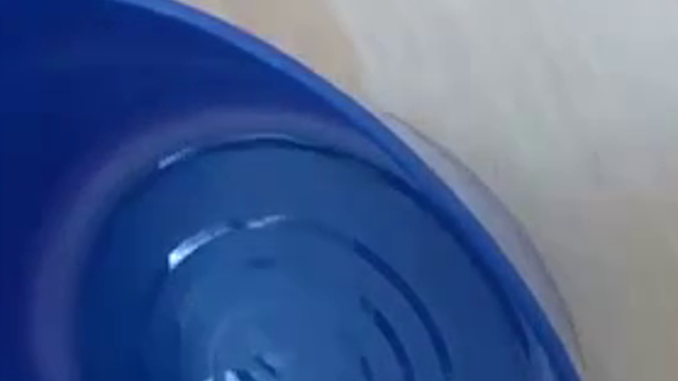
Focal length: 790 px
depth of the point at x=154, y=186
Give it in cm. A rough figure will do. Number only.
14
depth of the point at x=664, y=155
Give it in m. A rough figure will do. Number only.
0.12
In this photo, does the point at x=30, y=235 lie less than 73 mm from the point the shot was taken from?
no
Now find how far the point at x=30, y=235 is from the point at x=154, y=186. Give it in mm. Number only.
21
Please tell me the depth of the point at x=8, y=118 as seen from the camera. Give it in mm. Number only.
122
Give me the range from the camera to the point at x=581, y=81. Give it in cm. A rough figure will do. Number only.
13
